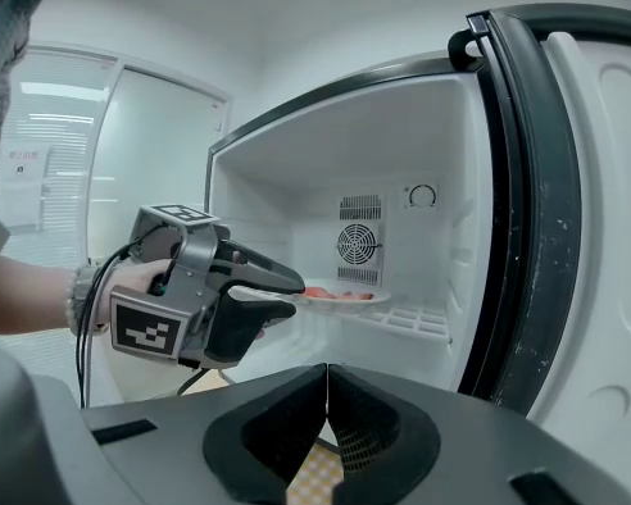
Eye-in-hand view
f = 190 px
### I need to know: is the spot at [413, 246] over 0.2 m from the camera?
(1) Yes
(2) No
1

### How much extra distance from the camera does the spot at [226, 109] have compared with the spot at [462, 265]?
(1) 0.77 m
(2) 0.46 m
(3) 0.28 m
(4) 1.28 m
4

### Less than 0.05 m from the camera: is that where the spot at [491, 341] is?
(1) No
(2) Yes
1

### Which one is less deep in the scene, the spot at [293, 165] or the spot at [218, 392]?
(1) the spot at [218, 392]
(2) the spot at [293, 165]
1

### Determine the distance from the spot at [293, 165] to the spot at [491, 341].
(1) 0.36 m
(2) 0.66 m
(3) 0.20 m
1

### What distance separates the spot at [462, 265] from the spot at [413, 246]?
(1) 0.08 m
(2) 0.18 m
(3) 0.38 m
2

